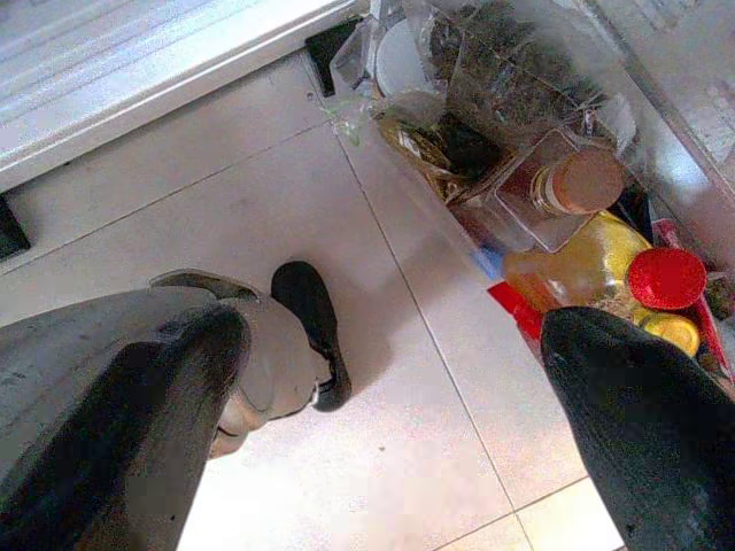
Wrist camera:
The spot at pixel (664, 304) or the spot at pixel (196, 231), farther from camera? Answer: The spot at pixel (196, 231)
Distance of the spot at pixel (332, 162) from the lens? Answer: 24.7in
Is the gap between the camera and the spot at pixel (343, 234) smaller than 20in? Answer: No
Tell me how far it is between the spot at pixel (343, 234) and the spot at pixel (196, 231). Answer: 7.9in
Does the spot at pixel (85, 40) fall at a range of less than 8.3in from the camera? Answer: No
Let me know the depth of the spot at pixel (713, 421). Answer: 2.4in
